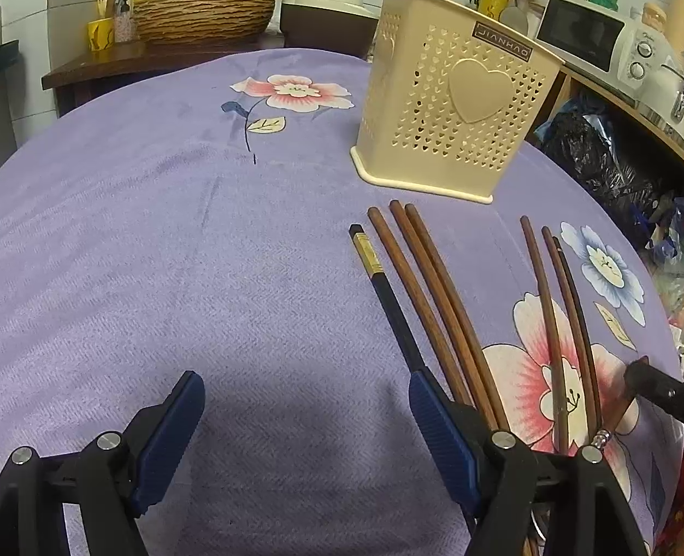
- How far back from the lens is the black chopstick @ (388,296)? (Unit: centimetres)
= 17.4
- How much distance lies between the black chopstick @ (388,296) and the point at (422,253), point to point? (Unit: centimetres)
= 4.5
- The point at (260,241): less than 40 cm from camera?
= yes
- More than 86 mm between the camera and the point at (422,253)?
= yes
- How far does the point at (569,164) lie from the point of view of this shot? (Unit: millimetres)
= 627
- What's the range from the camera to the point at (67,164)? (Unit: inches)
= 7.7
